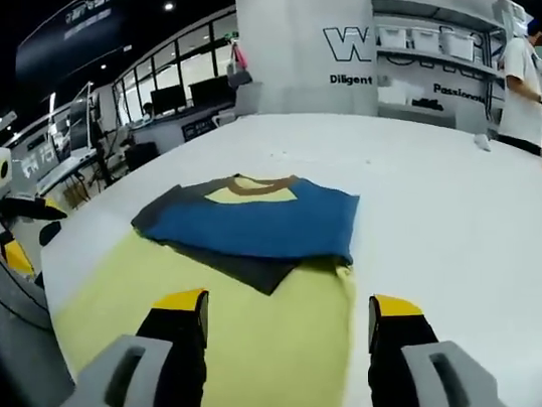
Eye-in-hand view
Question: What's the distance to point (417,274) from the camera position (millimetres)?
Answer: 179

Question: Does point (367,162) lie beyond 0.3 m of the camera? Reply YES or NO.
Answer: YES

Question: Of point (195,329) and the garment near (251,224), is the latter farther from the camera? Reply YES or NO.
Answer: YES

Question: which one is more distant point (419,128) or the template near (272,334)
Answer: point (419,128)

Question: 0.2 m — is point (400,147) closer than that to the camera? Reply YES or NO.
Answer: NO

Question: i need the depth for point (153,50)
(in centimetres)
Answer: 341.9

